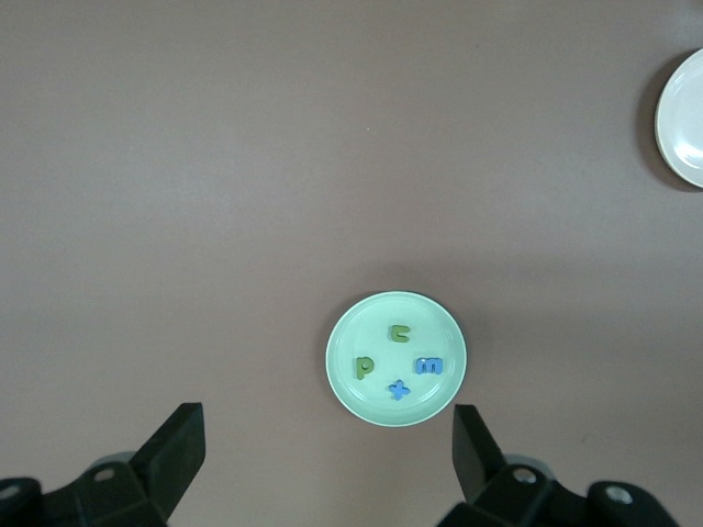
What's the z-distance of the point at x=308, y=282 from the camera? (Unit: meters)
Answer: 0.615
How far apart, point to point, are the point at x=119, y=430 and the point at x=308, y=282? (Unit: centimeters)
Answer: 36.4
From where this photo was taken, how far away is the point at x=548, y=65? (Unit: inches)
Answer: 23.2
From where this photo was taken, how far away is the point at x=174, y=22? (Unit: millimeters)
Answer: 569
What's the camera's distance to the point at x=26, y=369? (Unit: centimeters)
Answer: 61.8
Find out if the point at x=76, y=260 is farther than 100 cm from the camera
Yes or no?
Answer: No
